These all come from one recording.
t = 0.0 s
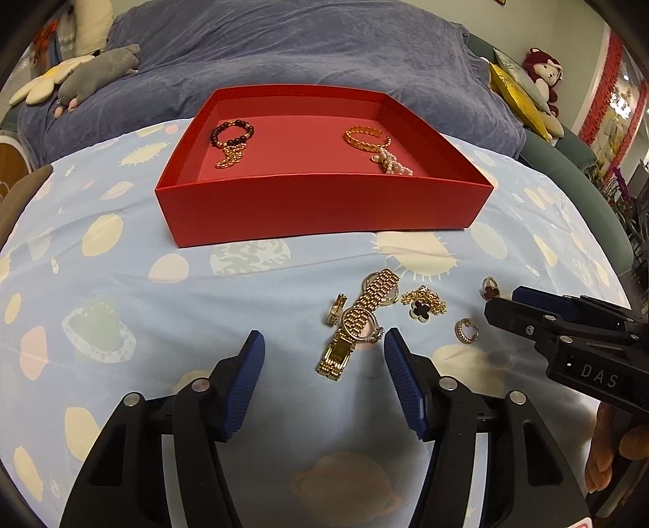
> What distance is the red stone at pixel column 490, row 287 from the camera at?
around 6.4 in
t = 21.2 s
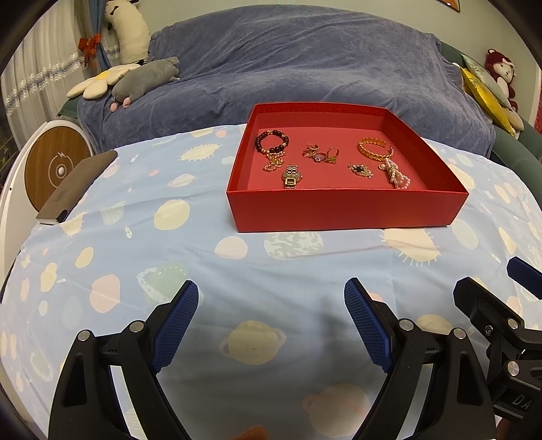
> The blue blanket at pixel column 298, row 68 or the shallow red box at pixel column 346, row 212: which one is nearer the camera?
the shallow red box
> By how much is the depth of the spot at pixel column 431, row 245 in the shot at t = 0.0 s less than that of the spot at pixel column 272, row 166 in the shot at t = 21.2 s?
3.0 in
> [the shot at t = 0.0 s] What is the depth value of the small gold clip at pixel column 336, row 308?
around 5.1 in
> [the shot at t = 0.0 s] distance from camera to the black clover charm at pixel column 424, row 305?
around 5.9 in
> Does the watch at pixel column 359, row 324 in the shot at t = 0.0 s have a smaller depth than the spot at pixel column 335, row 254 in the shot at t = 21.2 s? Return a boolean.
true
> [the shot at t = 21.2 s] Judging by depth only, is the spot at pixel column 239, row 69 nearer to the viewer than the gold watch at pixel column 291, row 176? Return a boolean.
false
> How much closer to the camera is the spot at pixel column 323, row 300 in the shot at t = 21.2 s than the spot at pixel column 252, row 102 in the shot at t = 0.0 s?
4.8 in
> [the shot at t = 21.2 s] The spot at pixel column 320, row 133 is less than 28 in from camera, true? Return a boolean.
true
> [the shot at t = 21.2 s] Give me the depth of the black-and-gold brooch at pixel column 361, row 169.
around 9.7 in
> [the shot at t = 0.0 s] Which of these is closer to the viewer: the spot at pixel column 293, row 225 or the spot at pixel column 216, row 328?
the spot at pixel column 216, row 328
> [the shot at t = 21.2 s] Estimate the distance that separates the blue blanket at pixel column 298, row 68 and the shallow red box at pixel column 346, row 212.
around 38.5 in
